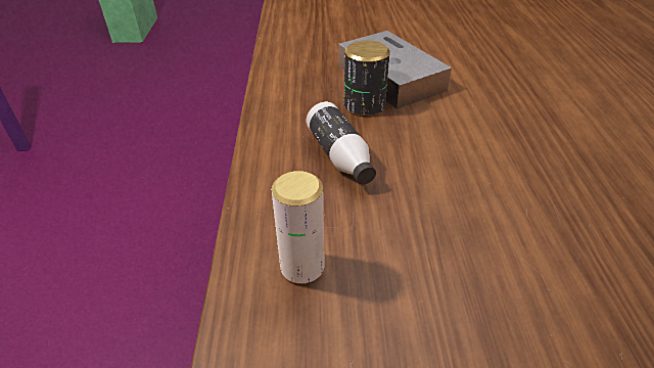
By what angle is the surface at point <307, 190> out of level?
1°
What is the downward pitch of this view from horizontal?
41°
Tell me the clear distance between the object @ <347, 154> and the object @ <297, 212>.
0.12 m
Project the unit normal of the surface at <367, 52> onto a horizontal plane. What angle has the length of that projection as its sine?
1°
